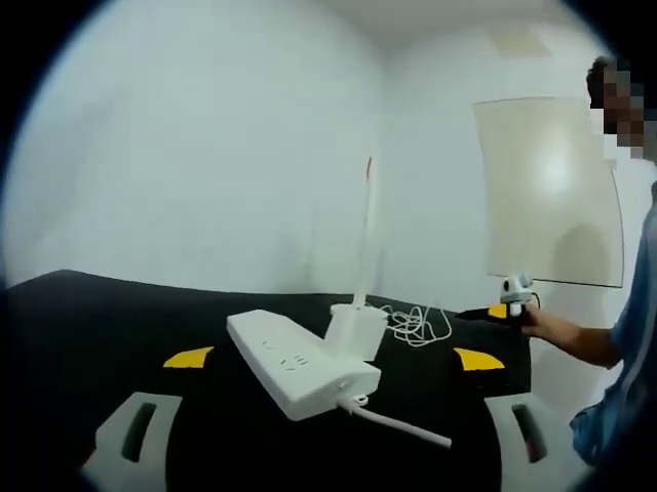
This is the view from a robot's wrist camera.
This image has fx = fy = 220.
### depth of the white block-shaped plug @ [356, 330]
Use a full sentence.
The camera depth at the white block-shaped plug @ [356, 330] is 208 millimetres.

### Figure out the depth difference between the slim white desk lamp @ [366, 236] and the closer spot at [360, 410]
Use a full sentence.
Along the optical axis, the slim white desk lamp @ [366, 236] is offset behind the spot at [360, 410] by 421 millimetres.

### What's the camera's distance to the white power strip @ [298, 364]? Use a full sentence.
By my estimate, the white power strip @ [298, 364] is 177 millimetres from the camera.

